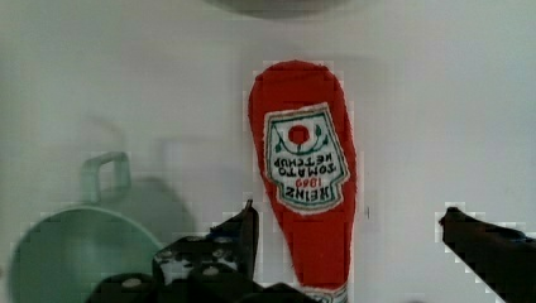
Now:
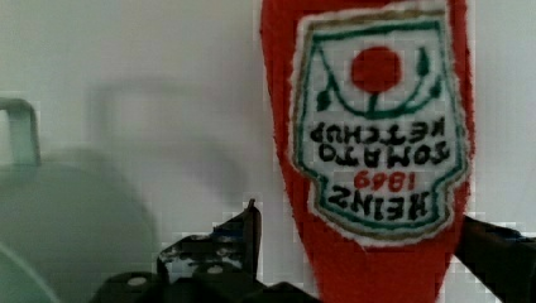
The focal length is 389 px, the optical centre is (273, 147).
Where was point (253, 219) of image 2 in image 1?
on the gripper
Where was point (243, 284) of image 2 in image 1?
on the gripper
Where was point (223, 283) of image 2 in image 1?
on the gripper
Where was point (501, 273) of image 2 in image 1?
on the gripper
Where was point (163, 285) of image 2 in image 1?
on the gripper
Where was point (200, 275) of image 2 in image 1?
on the gripper
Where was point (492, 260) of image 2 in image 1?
on the gripper
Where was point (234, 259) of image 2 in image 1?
on the gripper
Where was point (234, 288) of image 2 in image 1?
on the gripper
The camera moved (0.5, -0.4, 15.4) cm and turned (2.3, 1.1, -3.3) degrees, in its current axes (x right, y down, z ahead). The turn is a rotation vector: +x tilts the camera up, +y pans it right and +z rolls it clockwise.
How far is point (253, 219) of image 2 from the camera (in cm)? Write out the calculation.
In image 1: it moves with the camera, so can't triangulate
Estimated depth: about 14.3 cm
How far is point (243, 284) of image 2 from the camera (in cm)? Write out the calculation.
In image 1: it moves with the camera, so can't triangulate
Estimated depth: about 9.5 cm
